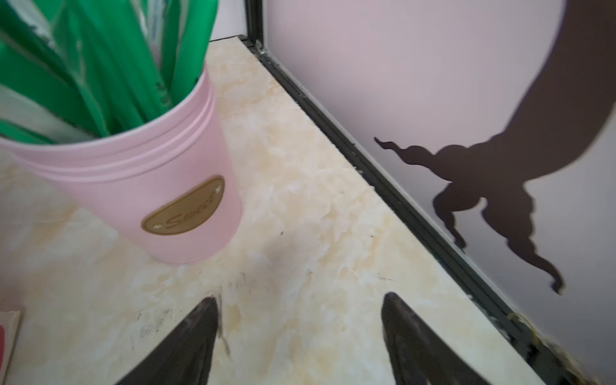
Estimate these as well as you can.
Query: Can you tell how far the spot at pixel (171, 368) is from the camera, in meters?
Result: 0.064 m
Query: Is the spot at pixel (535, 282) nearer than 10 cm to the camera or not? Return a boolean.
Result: false
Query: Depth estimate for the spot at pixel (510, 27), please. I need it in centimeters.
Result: 17.3 cm
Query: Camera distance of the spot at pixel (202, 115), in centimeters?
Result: 11.9 cm
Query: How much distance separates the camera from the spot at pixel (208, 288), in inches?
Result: 8.0 in
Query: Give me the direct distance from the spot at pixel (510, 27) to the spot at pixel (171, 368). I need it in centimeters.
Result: 28.9 cm
